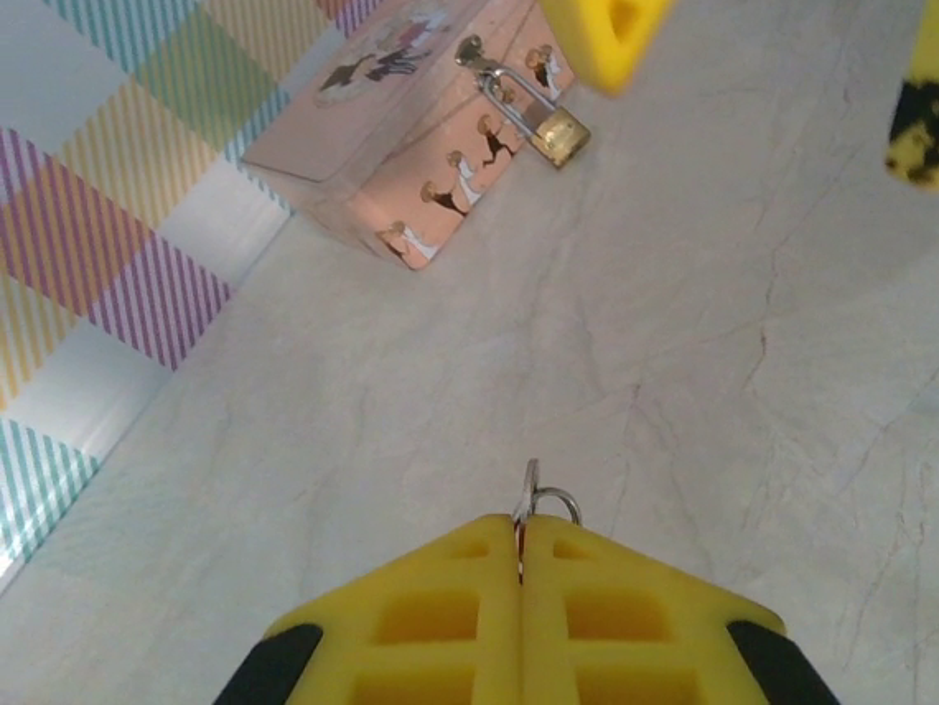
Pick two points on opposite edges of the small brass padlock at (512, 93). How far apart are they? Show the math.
True size ≈ 9.7 cm
Endpoints: (460, 46), (577, 152)
Apparent size = √((577 − 460)² + (152 − 46)²) = 158 px
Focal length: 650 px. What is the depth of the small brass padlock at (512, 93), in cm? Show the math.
Depth = focal length × true size ÷ apparent size = 650 × 9.7 ÷ 158 = 39.9 cm
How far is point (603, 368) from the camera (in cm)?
29.2
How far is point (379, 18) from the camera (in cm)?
50.7
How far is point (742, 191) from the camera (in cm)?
30.9
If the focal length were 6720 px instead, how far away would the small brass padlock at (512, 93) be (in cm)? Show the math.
Depth = focal length × true size ÷ apparent size = 6720 × 9.7 ÷ 158 = 412.6 cm
